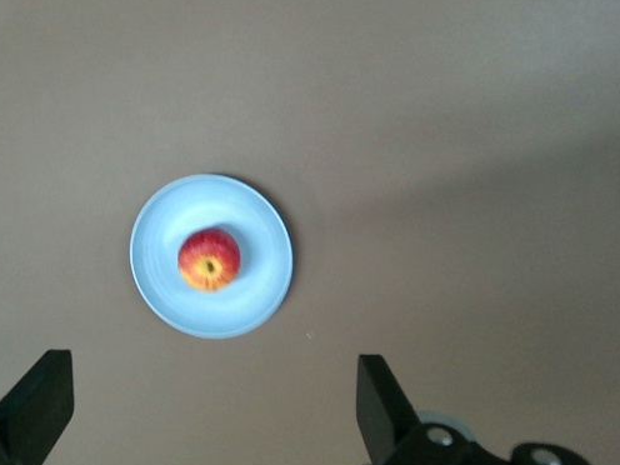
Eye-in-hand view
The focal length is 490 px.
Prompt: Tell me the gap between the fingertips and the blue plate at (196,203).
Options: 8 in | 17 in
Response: 17 in

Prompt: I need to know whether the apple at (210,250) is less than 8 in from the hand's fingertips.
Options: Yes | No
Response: No

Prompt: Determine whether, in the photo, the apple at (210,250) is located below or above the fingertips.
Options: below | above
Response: above

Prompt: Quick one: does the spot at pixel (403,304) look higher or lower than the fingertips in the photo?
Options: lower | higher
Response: higher

